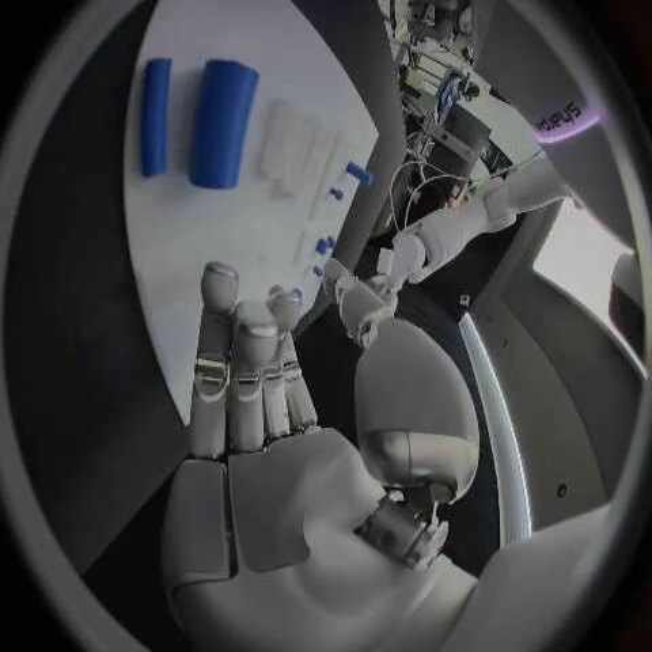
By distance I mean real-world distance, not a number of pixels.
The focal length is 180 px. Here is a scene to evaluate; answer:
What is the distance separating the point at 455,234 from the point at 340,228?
0.290 m

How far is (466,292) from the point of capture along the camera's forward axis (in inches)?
95.81

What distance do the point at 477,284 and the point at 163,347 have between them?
11.408ft

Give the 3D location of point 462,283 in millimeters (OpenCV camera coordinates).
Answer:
(2309, -545, 2423)

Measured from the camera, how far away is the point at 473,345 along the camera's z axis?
6.925 feet

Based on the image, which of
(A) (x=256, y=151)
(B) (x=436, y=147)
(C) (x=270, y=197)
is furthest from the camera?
(B) (x=436, y=147)

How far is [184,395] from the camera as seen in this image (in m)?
0.182

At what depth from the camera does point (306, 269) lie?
1.107 ft

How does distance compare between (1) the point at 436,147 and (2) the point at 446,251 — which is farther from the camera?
(1) the point at 436,147

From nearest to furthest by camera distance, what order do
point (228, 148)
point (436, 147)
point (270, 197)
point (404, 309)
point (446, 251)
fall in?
point (228, 148)
point (270, 197)
point (446, 251)
point (436, 147)
point (404, 309)

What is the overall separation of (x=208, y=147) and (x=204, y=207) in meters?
0.046

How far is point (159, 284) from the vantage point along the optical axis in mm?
101

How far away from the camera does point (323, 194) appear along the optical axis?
0.780 feet

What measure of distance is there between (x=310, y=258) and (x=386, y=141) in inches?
11.82

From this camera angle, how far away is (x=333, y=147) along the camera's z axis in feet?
0.628

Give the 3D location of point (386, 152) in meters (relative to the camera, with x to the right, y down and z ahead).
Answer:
(0.167, -0.351, 0.369)

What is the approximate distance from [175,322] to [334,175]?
0.249 meters

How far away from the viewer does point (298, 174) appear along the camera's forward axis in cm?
17.4

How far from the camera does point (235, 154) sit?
0.080m

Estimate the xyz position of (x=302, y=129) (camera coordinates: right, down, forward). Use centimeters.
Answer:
(-1.8, -15.2, 13.8)

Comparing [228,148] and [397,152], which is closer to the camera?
[228,148]

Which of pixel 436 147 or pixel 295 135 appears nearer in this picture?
pixel 295 135

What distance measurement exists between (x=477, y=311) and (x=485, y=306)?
16.4cm
